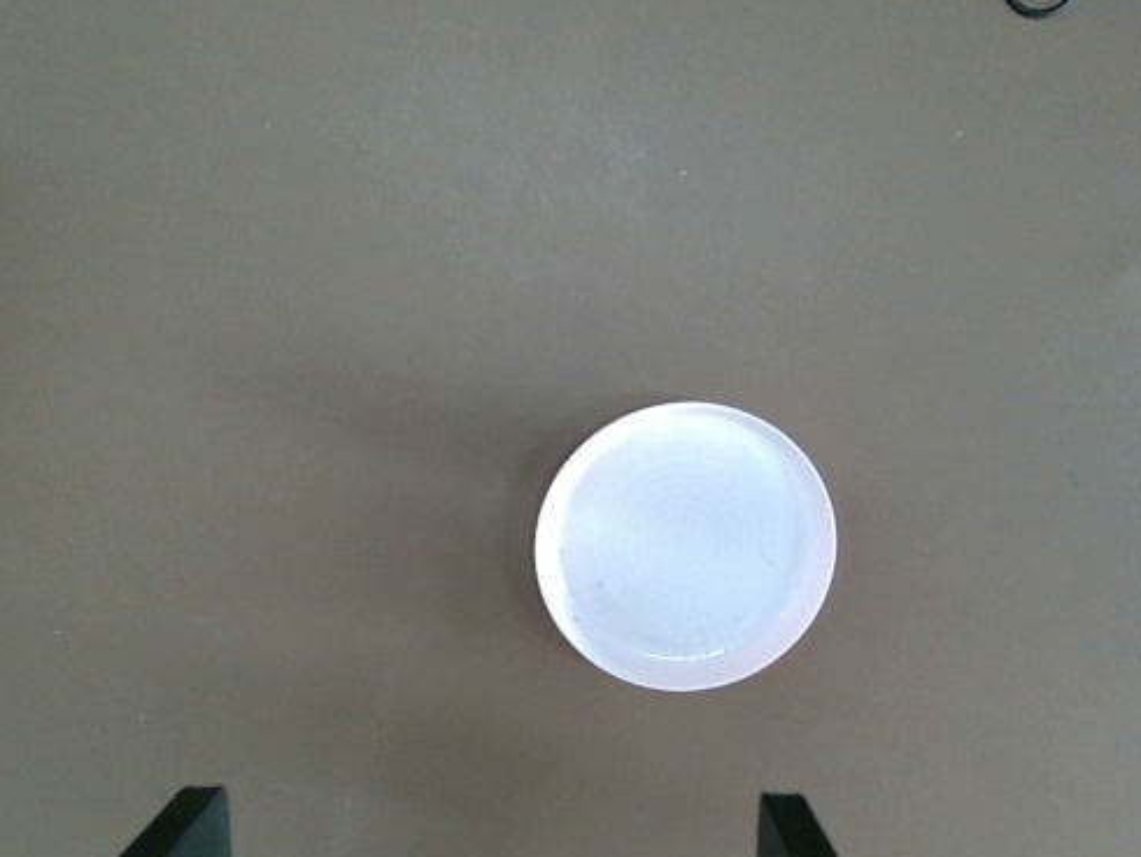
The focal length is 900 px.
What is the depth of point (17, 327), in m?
0.543
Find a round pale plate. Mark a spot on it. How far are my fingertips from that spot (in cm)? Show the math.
Where the fingertips would meet: pixel (503, 814), depth ≈ 16.4 cm
Round pale plate: pixel (688, 522), depth ≈ 56.3 cm
Ahead = object depth − fingertip depth = 56.3 − 16.4 = 39.9 cm
Right of the fingertips ≈ 8.9 cm
Down from the fingertips ≈ -3.7 cm
Total distance = √(ahead² + right² + down²) = √(39.9² + 8.9² + (-3.7)²) = 41.0 cm
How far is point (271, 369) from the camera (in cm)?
54.8
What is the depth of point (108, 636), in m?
0.587
